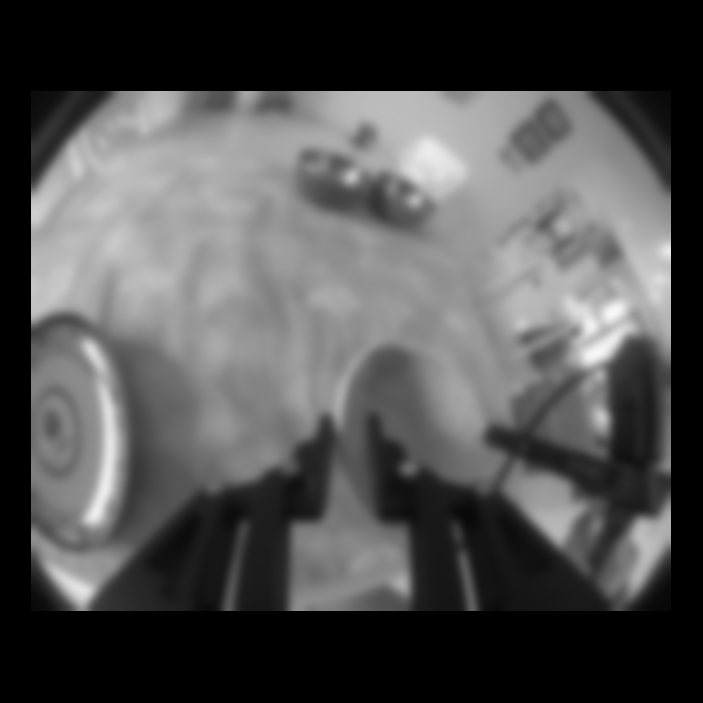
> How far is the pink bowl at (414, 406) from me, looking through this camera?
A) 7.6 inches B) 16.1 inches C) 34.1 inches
A
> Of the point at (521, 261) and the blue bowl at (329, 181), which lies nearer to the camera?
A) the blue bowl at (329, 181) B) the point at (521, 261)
A
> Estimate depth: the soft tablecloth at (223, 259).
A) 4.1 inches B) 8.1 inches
B
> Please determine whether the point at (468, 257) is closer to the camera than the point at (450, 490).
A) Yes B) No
B
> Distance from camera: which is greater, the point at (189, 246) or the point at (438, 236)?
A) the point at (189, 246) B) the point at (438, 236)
B
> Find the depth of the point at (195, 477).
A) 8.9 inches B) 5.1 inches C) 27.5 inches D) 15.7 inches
B
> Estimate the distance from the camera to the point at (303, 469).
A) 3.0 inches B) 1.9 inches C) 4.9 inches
A
